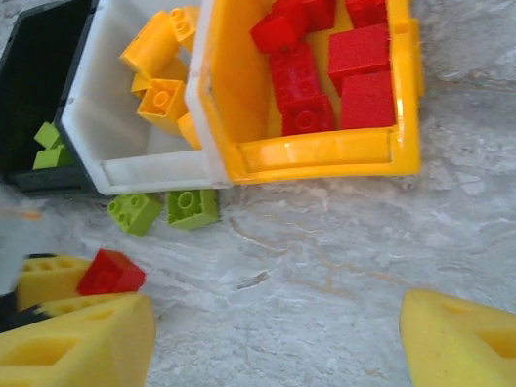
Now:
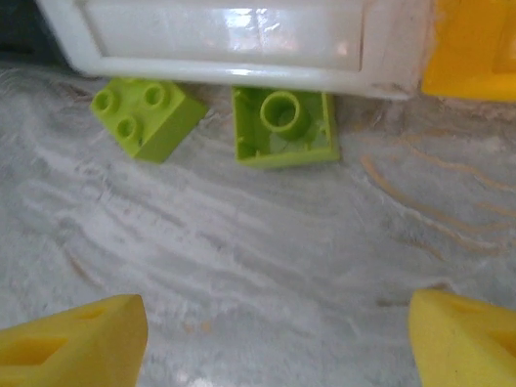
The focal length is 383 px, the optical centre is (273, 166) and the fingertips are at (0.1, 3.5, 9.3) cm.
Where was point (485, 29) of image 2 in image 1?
[237, 158]
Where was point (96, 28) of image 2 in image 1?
[108, 174]
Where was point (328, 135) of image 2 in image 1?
[203, 207]
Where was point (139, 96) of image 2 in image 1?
[128, 202]
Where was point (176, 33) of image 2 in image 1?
[140, 172]
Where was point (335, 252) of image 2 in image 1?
[219, 266]
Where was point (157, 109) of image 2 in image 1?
[136, 207]
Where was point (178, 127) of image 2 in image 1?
[147, 215]
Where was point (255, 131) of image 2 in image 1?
[175, 210]
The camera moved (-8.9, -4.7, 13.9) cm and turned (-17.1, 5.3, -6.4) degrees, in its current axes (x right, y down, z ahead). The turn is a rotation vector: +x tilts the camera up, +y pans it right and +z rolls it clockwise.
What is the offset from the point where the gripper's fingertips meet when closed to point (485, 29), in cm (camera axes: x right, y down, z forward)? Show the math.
Match in image 1: (237, 158)
Lens distortion: small
Without the rotation = (237, 158) rotated by (17.1, -5.3, 6.4) degrees = (206, 32)
Shift in x = 206 - 485 = -279 px
Pixels from centre = 206 - 273 = -67 px
Depth = (focal length * move right - pixels from centre * move ahead) / shift = (383 * (-8.9) - (-67) * 13.9) / (-279) = (-3408.7 - (-931.3)) / (-279) = -2477.4 / (-279) = 8.9 cm
Right of the camera = (x - centre x) * depth / focal length = (485 - 273) * 8.9 / 383 = 4.9 cm
Down from the camera = (y - centre y) * depth / focal length = (29 - 166) * 8.9 / 383 = -3.2 cm
From the fingertips = (right, down, depth) - fingertips = (4.9, -3.2, 8.9) - (0.1, 3.5, 9.3) = (4.8, -6.7, -0.4) cm
Between the fingers? no
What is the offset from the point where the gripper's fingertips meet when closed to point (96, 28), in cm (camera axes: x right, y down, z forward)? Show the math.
Match in image 1: (108, 174)
Lens distortion: small, but there's too little parallax to triangulate reliably
Depth by eye: about 12.7 cm
Right of the camera = (x - centre x) * depth / focal length = (96 - 273) * 12.7 / 383 = -5.9 cm
Down from the camera = (y - centre y) * depth / focal length = (28 - 166) * 12.7 / 383 = -4.6 cm
From the fingertips = (right, down, depth) - fingertips = (-5.9, -4.6, 12.7) - (0.1, 3.5, 9.3) = (-6.0, -8.1, 3.4) cm
Between the fingers? no
